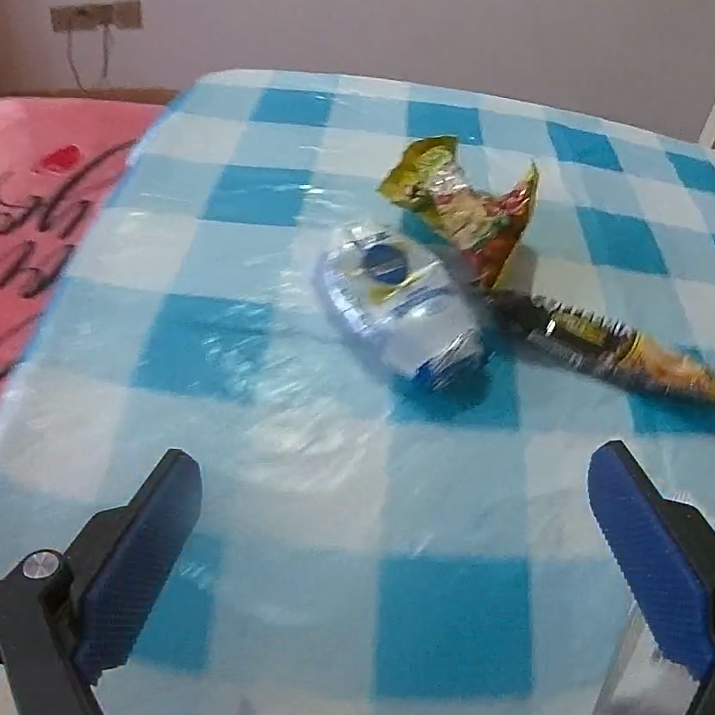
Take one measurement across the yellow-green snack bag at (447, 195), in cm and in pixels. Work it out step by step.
Physical span ~ 7.9 cm
Opposite edges: (392, 167), (523, 234)
Span in pixels = sqrt((523 - 392)**2 + (234 - 167)**2) = 147 px
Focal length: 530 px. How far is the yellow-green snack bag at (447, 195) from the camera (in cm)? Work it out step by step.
Distance = focal length * physical span / span in pixels = 530 * 7.9 / 147 = 28.5 cm
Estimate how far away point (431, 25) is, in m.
1.260
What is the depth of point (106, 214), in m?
0.278
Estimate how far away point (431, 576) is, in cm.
17.7
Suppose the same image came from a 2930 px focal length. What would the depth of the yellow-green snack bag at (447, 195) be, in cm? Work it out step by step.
Distance = focal length * physical span / span in pixels = 2930 * 7.9 / 147 = 157.5 cm
